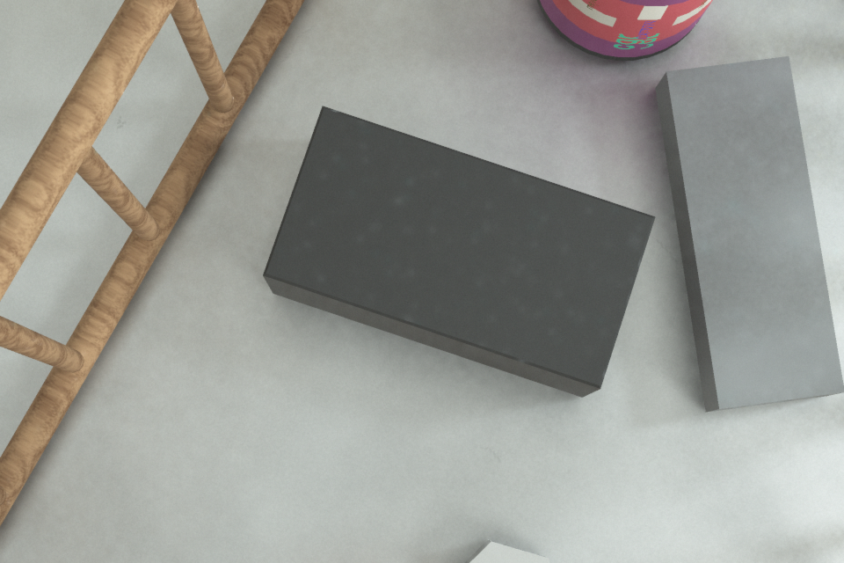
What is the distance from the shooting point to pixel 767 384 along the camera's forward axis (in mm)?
503

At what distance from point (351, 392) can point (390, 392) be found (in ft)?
0.042

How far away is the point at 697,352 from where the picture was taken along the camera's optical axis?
0.523 metres

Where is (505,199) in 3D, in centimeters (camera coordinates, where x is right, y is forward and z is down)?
(2.5, 48.3, -2.5)

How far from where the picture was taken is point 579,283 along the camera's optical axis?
0.480 m

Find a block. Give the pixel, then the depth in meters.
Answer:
[748,235], 0.509 meters

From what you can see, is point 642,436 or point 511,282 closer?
point 511,282

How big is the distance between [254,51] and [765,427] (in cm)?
20.6

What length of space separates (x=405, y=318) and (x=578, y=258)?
5.5 centimetres

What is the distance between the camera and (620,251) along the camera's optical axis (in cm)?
48.2

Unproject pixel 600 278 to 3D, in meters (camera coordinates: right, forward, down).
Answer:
(0.054, 0.481, -0.001)

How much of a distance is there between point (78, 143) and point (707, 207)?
0.216 meters

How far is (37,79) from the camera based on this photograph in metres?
0.532

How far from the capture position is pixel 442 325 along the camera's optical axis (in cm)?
47.8

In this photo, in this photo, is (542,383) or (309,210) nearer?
(309,210)

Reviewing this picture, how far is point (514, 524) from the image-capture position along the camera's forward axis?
517mm

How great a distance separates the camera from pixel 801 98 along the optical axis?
0.537 m
